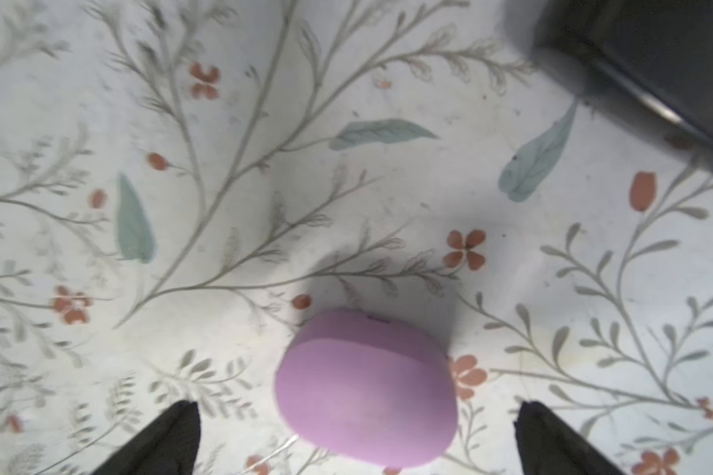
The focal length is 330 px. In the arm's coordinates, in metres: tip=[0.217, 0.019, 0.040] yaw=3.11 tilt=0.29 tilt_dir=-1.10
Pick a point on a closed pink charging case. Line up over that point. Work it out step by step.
Closed pink charging case: pixel (367, 387)
Spot straight below the gripper: (367, 401)
Error right in the image: about 0.000 m
Error up in the image: about 0.004 m
Image right, in the arm's axes = (cos(yaw), sin(yaw)) = (cos(3.11), sin(3.11)) = (-1.000, 0.032)
Image up, in the arm's axes = (-sin(yaw), cos(yaw)) = (-0.032, -1.000)
Move = error right * image right + error up * image up = 0.000 * (-1.000, 0.032) + 0.004 * (-0.032, -1.000) = (0.000, -0.004) m
New position = tip + move = (0.217, 0.019) + (0.000, -0.004) = (0.217, 0.015) m
Length of the move = sqrt(0.000^2 + (-0.004)^2) = 0.004 m
Lined up before the move (within 0.02 m)? 0.004 < 0.02, so yes
